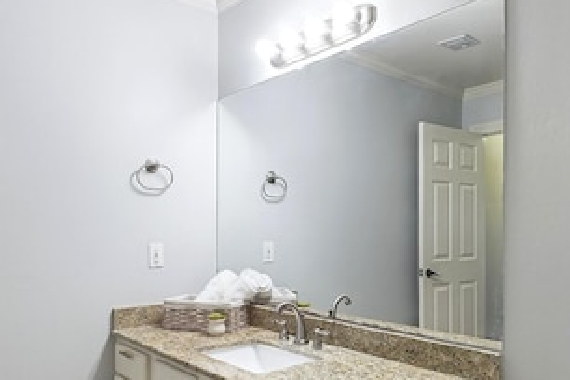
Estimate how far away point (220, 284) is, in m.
2.260
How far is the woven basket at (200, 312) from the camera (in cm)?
218.2
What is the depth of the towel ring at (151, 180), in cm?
231.2
